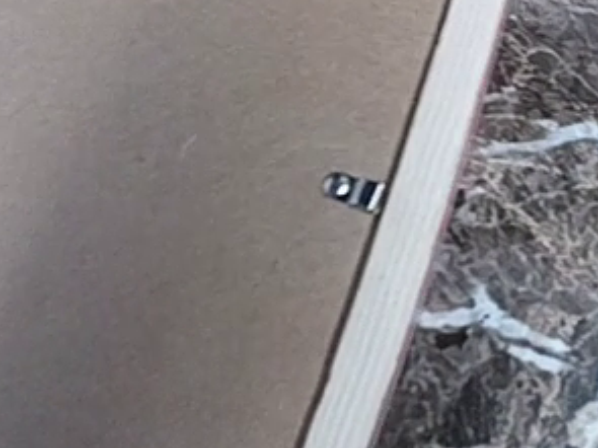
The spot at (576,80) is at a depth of 19.5 centimetres.
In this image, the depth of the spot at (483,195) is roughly 19.0 centimetres.
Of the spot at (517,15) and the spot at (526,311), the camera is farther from the spot at (517,15).
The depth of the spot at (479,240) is 18.6 centimetres.
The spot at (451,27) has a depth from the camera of 20.4 centimetres.
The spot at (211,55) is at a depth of 20.5 centimetres.
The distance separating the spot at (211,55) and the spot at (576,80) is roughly 11.0 centimetres.
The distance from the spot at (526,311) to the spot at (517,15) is 9.3 centimetres.
